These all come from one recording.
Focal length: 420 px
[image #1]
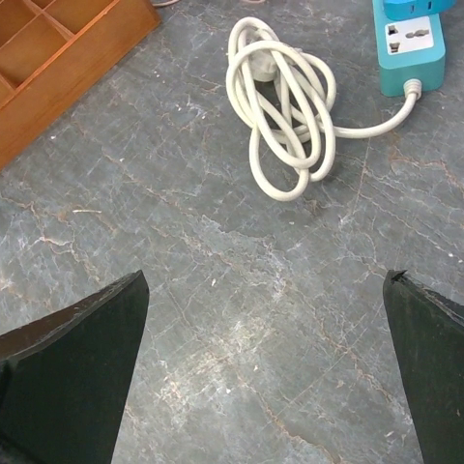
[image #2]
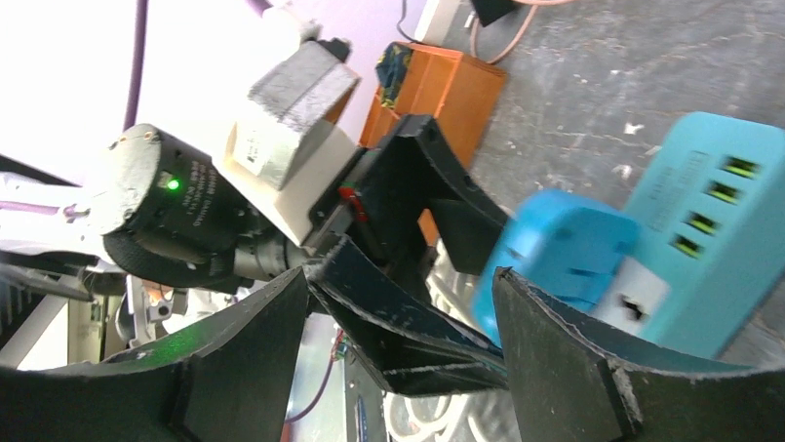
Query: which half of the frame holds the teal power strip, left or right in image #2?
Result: Right
